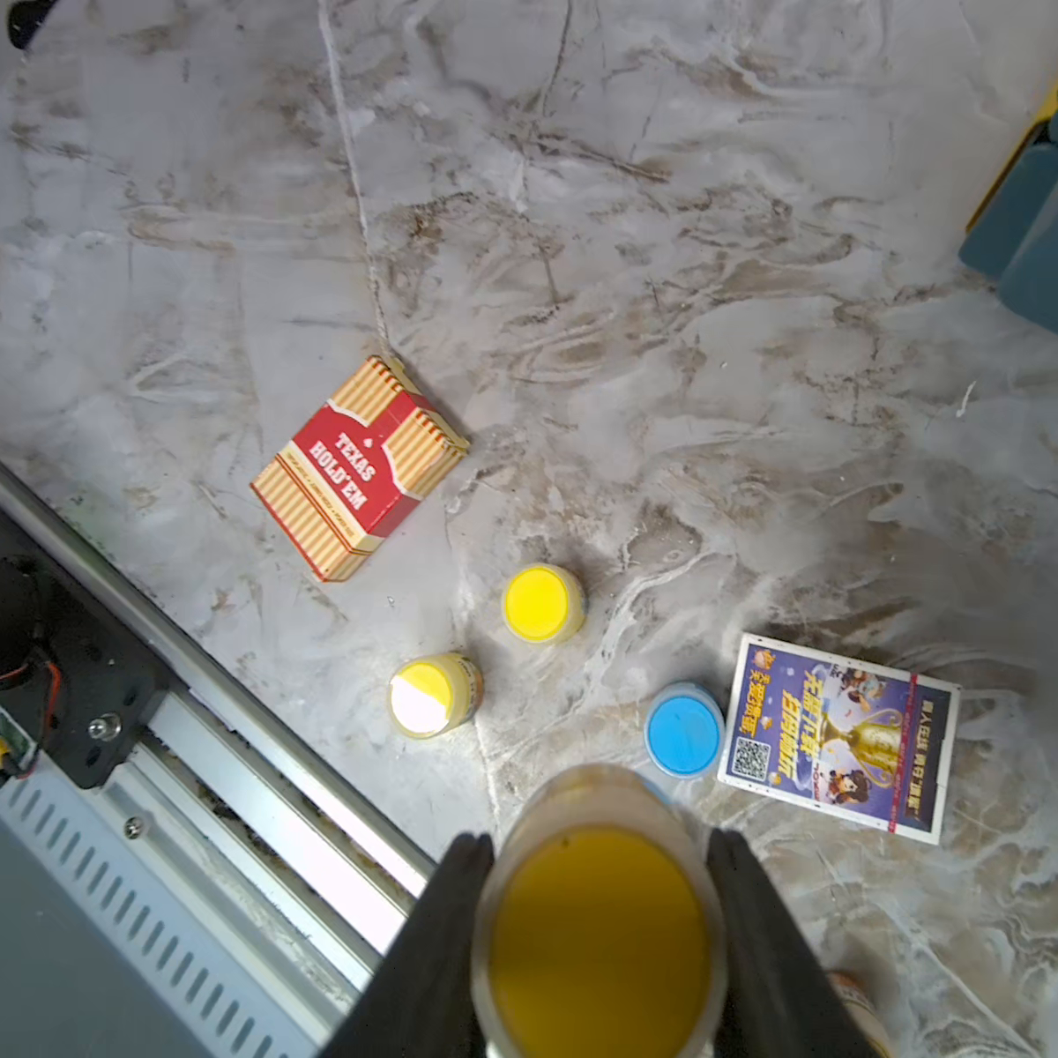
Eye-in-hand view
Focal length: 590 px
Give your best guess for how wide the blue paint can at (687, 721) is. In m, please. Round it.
0.03
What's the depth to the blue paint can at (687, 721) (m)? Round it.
0.24
